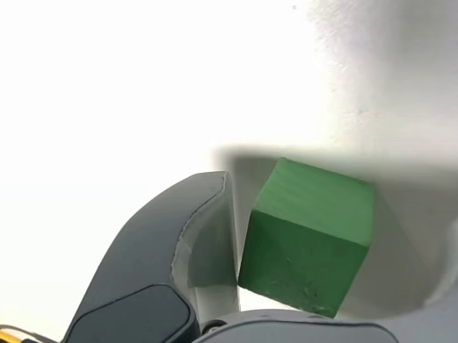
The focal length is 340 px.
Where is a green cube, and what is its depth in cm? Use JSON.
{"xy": [311, 217], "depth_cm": 11.3}
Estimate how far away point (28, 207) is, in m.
0.234
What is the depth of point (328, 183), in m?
0.128
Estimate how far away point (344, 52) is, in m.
0.113
